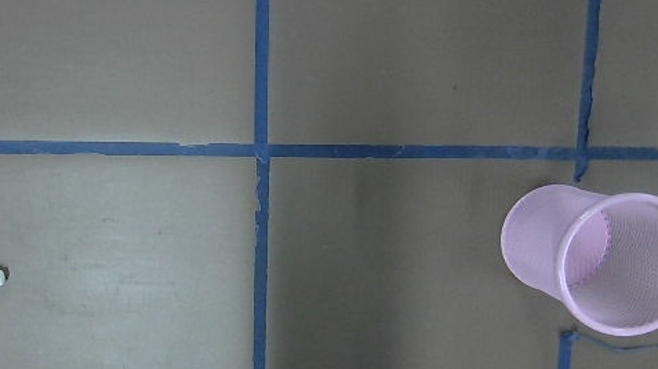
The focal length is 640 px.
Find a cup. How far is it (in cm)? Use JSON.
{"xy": [589, 248], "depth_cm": 48.9}
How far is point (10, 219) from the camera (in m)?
0.495
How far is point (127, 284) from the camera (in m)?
0.500
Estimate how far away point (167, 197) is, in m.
0.491
